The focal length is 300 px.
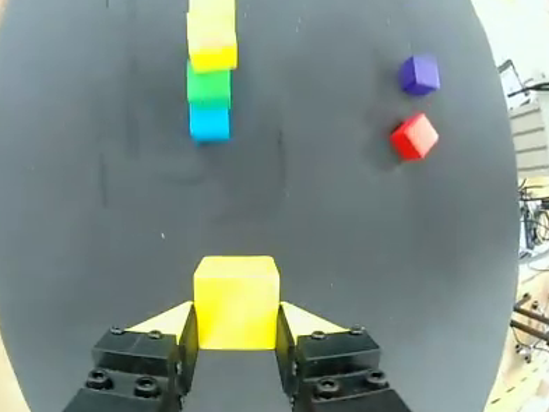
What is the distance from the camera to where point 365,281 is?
267 millimetres

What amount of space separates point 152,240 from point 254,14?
0.24m

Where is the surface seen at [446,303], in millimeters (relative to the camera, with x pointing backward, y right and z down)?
(-282, 199, 111)

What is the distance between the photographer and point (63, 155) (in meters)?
0.23

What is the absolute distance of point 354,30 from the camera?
0.861 ft

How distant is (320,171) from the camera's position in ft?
0.85

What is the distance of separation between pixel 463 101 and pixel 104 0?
429 millimetres

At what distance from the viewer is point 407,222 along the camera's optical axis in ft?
0.89

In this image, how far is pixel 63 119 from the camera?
0.743 ft

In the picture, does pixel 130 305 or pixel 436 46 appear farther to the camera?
pixel 436 46

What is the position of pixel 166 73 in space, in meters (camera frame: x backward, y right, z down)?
(-0.240, -0.097, -0.124)

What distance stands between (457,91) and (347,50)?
0.15 m

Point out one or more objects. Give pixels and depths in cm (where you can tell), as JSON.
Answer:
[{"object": "purple cube", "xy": [419, 73], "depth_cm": 24.0}, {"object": "small bright-yellow cube", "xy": [236, 298]}, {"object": "red cube", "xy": [414, 138], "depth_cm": 24.0}]

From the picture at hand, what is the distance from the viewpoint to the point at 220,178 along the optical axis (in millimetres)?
249

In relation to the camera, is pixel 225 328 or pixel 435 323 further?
pixel 435 323

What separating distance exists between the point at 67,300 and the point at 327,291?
0.26m

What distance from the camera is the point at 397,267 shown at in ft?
0.89
